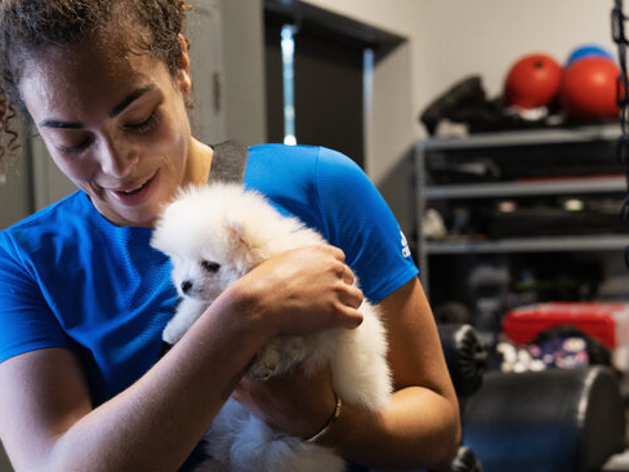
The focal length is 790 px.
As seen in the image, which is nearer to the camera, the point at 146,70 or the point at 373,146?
the point at 146,70

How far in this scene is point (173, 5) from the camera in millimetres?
1125

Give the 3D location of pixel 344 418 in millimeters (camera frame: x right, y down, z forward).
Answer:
(39, 238, 1031)

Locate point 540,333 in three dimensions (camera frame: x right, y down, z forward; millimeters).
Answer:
(1155, 497, 4064)

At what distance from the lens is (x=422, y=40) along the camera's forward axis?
621 centimetres

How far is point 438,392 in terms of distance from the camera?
118 cm

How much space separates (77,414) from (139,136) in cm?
37

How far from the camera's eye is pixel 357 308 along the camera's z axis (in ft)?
3.33

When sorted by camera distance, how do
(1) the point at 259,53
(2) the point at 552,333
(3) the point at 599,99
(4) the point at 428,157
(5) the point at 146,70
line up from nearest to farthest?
(5) the point at 146,70 < (1) the point at 259,53 < (2) the point at 552,333 < (3) the point at 599,99 < (4) the point at 428,157

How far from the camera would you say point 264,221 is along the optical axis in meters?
1.05

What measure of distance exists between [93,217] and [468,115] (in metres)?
4.73

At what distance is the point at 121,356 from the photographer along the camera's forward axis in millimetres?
1065

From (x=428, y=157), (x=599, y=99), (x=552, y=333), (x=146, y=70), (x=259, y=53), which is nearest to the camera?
(x=146, y=70)

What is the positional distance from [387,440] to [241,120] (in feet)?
7.12

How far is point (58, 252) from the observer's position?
1105 mm

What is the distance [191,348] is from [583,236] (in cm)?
463

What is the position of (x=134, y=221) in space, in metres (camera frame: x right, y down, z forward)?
(-0.26, -0.02, 1.13)

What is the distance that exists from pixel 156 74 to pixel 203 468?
21.2 inches

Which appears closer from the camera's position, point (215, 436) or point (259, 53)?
point (215, 436)

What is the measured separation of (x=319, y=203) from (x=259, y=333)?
1.03 feet

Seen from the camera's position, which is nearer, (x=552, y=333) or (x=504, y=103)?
(x=552, y=333)

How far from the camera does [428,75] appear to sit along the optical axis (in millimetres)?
6218

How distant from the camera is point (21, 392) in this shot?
101 centimetres
